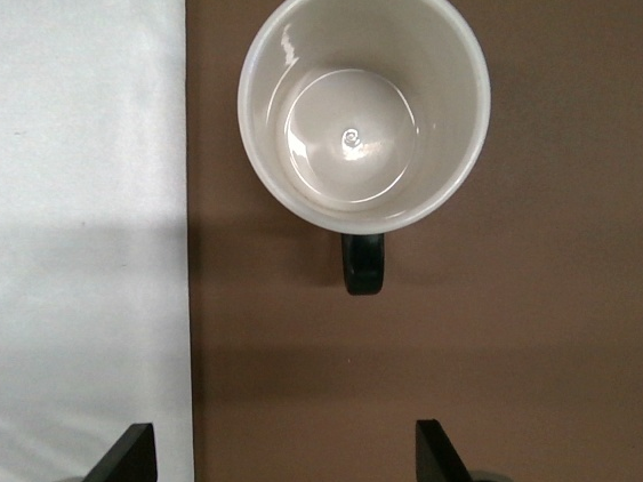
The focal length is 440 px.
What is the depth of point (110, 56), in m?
0.248
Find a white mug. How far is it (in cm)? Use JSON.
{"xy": [363, 111], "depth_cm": 24.7}
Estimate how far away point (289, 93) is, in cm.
24.2
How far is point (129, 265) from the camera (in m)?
0.266
